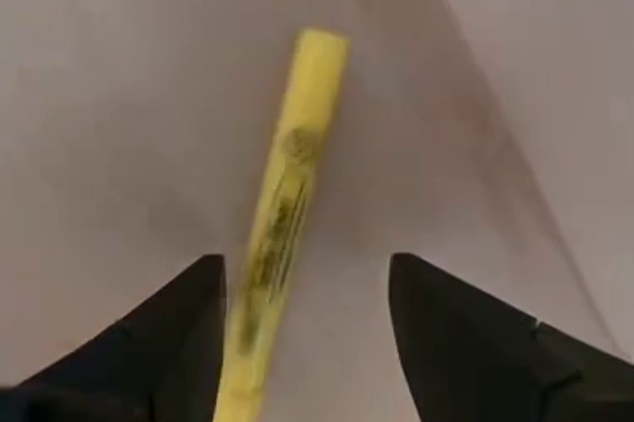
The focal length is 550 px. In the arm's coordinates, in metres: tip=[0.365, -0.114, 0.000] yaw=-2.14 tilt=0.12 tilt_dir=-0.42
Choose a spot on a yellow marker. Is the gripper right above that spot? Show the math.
Yellow marker: pixel (259, 300)
Where the gripper would land: (309, 266)
Gap right in the image ≈ -0.011 m
Gap up in the image ≈ -0.007 m
Image right, in the arm's axes = (cos(yaw), sin(yaw)) = (cos(-2.14), sin(-2.14)) = (-0.539, -0.842)
Image up, in the arm's axes = (-sin(yaw), cos(yaw)) = (0.842, -0.539)
Move = gap right × image right + gap up × image up = -0.011 × (-0.539, -0.842) + (-0.007) × (0.842, -0.539) = (0.000, 0.013) m
New position = tip + move = (0.365, -0.114) + (0.000, 0.013) = (0.365, -0.101) m
Length of the move = √(0.000² + 0.013²) = 0.013 m
Lined up (within 0.02 m)? 0.013 < 0.02, so yes
